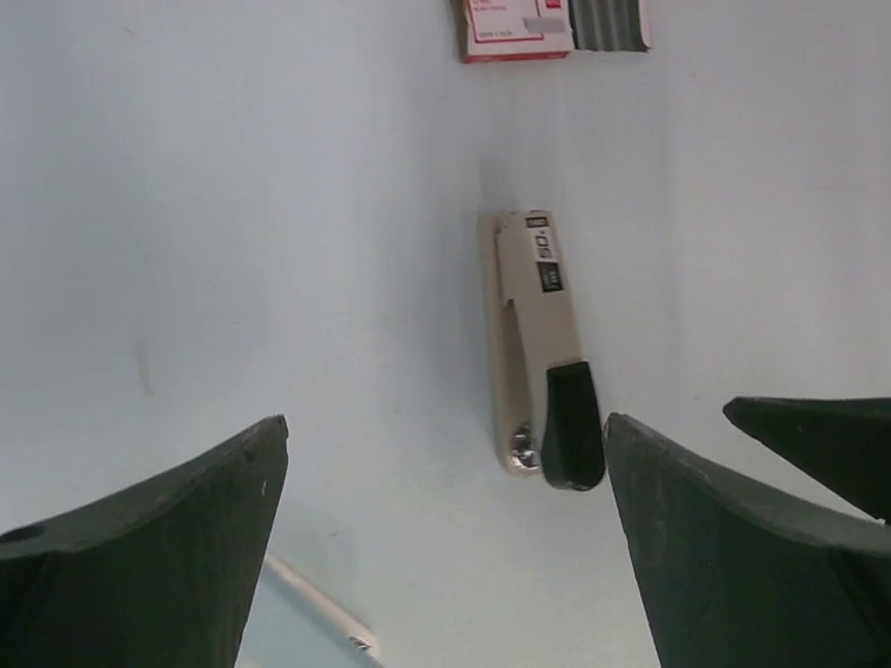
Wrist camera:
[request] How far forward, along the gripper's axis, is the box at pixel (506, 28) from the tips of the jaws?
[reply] 22.6 centimeters
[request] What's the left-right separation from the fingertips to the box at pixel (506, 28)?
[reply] Right 3.2 centimeters
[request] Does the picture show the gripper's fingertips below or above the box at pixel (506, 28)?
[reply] Below
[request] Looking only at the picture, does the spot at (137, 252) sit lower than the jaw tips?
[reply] No
